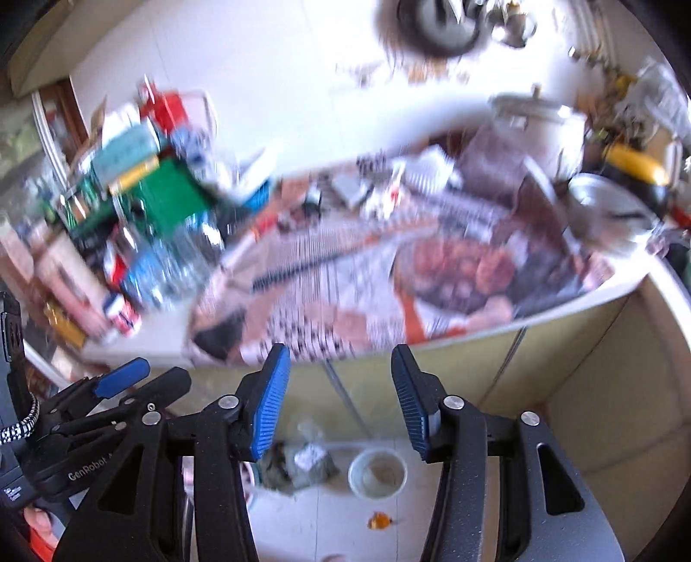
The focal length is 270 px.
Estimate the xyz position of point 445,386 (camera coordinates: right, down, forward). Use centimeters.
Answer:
(22.4, 21.0, 49.6)

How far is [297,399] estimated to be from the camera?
536mm

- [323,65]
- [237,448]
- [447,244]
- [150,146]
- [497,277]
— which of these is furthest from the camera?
[323,65]

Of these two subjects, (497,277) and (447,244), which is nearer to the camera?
(497,277)

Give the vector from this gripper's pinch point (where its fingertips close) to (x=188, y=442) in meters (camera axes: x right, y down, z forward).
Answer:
(-0.048, 0.013, -0.066)

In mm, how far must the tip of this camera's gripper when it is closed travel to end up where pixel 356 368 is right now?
311

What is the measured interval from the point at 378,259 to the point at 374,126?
44.3 cm

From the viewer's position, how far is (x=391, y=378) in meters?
0.454

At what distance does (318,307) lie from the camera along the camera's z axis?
38.0cm

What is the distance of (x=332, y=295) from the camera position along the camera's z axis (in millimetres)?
390

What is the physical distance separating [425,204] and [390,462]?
0.810 meters

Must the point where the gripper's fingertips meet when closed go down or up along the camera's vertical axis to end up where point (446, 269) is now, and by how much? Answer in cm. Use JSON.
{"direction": "up", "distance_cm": 6.1}

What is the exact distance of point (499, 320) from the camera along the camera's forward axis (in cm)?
29.7

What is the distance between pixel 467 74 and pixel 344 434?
1145 millimetres

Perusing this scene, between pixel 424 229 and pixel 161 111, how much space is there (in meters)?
0.730

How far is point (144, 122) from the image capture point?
0.419 m

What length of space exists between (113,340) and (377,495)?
2.825 feet

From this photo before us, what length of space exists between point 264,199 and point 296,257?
278mm

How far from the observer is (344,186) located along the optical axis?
0.601m

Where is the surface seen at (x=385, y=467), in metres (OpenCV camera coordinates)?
(0.168, 0.648, 0.778)

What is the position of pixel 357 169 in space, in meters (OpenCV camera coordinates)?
(0.052, -0.325, 0.691)

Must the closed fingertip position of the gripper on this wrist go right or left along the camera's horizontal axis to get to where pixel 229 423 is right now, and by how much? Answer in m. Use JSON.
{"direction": "left", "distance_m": 0.035}

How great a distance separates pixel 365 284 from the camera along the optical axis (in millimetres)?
390

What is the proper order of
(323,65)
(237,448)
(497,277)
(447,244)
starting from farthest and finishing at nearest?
(323,65)
(447,244)
(497,277)
(237,448)

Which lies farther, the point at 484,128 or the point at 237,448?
the point at 484,128

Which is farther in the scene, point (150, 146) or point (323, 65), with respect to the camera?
point (323, 65)

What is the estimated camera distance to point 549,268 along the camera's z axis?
0.317 metres
